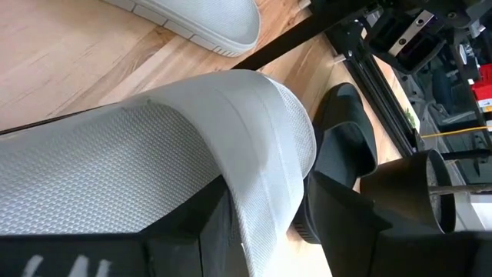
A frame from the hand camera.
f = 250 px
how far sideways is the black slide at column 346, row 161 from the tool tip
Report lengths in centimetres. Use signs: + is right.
11.8
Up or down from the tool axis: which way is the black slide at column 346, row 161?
down
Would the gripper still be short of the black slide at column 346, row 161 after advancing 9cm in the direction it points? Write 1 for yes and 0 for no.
1
